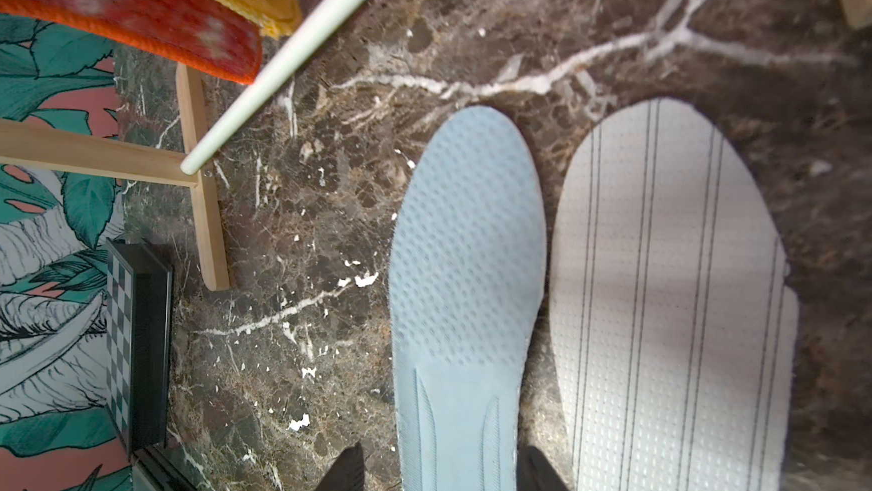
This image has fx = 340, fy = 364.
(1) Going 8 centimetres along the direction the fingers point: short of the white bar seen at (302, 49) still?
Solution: Yep
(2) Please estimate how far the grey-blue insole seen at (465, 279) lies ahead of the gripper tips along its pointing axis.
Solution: 83 millimetres
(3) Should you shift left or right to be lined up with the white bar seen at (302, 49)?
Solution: Left
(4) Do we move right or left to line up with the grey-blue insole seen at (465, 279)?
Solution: Right
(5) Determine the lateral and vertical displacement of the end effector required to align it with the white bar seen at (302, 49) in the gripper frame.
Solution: Left by 83 millimetres, then up by 108 millimetres
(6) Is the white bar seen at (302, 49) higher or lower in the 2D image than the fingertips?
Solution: Higher
